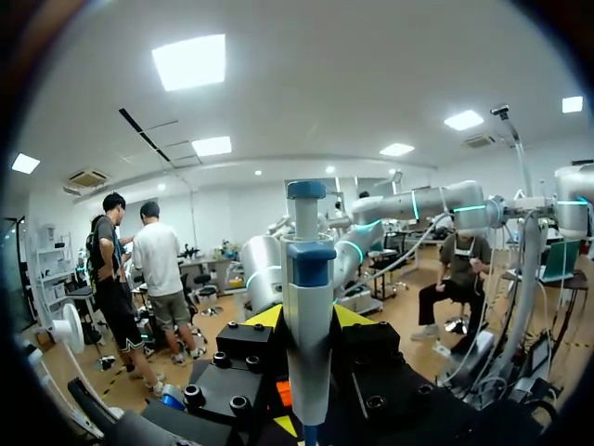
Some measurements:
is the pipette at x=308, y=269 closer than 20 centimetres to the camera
yes
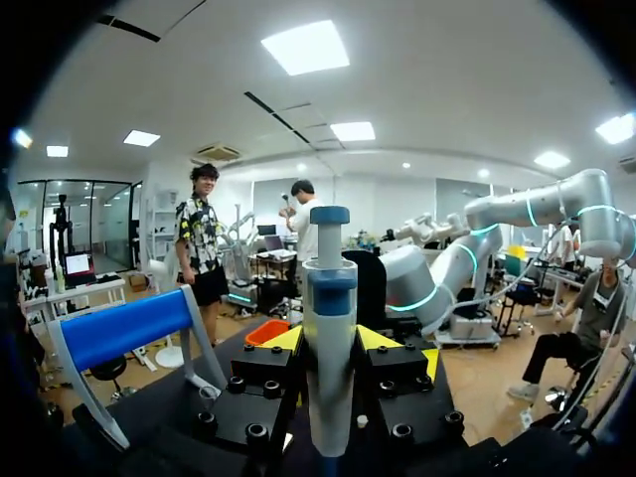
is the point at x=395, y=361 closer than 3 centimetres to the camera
no
